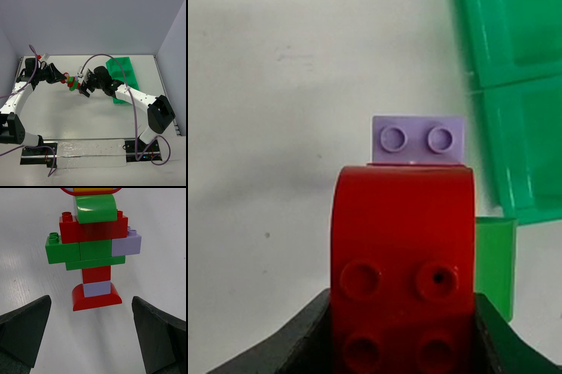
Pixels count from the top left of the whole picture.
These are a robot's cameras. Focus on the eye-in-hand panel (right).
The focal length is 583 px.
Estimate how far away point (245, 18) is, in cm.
34.2
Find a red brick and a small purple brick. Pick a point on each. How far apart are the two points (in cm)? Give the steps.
Red brick: at (402, 318), depth ≈ 12.9 cm
Small purple brick: at (421, 138), depth ≈ 19.7 cm
Offset in the image plane ≈ 5.1 cm
Depth offset = 19.7 - 12.9 = 6.8 cm
Total distance = √(offset in the image plane² + depth offset²) = √(5.1² + 6.8²) = 8.5 cm
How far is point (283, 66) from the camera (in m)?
0.362
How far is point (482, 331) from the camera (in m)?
0.116
